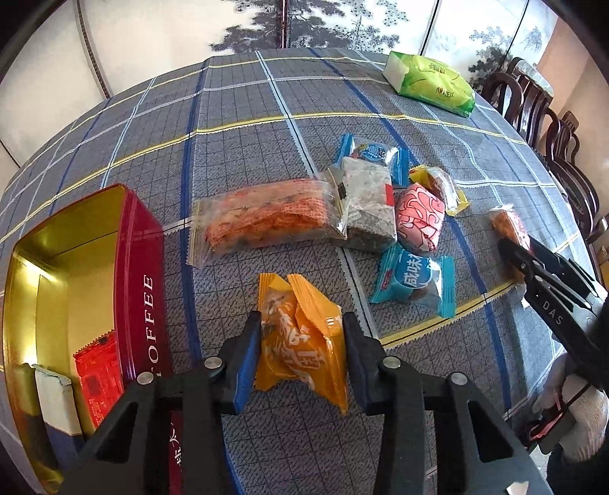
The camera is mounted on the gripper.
Depth reading at point (212,367)? Give it in cm.
Approximately 7.3 centimeters.

Is point (412,229) or is point (339,387) the farther one from the camera?
Point (412,229).

How big is the depth gap between point (357,157) and point (289,420)? Give it in cm.
Approximately 6.1 centimeters.

what's the gap in depth from point (427,344) to point (479,122)
Give it in cm.
Approximately 13.9 centimeters.

